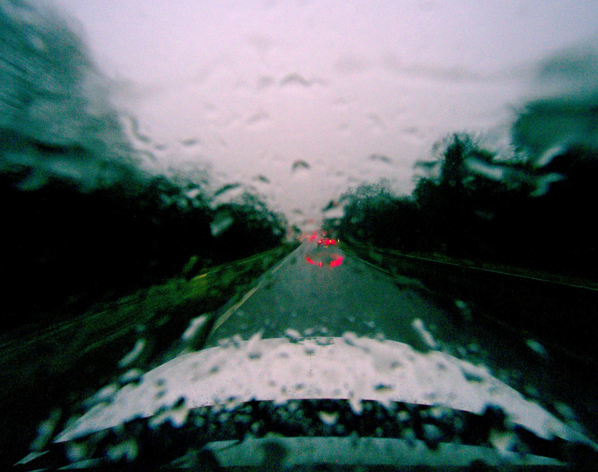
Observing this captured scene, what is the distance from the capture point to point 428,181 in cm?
2938

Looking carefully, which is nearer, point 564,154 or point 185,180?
point 185,180

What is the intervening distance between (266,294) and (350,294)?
219 cm

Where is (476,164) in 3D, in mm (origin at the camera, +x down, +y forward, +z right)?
(-4809, 18045, 12152)

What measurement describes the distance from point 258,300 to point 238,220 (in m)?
25.3

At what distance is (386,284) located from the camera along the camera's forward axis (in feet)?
28.0

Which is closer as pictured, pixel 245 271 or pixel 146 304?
pixel 146 304

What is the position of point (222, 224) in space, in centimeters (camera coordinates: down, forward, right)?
(-102, 2555, -715)

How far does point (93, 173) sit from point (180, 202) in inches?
258

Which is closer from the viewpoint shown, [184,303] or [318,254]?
[184,303]

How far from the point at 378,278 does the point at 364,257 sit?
9.68 m

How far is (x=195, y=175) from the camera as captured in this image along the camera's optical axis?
20.2m

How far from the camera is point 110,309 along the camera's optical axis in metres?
6.19

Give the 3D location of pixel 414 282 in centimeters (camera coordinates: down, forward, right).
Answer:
(153, 890, 386)

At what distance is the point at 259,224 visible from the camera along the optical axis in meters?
40.7

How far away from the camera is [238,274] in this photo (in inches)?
442

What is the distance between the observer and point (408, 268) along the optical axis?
11370mm

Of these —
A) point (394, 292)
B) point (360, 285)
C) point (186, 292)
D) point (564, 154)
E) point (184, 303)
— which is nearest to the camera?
point (184, 303)

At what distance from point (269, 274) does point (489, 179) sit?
16.3 metres

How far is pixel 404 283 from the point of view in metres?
8.78

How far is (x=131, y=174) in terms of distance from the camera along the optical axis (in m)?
12.0

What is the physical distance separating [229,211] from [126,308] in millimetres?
20736

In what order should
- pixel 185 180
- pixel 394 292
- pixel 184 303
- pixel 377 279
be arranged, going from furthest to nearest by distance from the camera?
pixel 185 180
pixel 377 279
pixel 394 292
pixel 184 303
